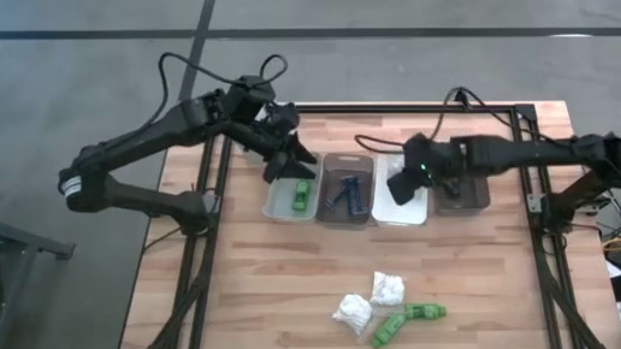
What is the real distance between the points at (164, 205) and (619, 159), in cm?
90.8
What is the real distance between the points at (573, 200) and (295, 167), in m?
0.590
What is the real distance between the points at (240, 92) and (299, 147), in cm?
19.0
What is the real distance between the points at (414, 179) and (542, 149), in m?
0.263
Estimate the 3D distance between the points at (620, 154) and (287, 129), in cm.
60.3
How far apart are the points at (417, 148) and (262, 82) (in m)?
0.308
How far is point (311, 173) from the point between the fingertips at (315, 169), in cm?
3.7
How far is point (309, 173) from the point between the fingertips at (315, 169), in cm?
3.8
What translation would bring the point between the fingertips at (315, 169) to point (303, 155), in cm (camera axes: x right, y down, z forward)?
-2.8, -2.8, 1.7
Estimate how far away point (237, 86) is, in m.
0.649
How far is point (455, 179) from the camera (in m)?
0.755
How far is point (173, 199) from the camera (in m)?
0.876
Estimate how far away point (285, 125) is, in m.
0.718
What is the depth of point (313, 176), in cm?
76.6
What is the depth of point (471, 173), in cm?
69.7
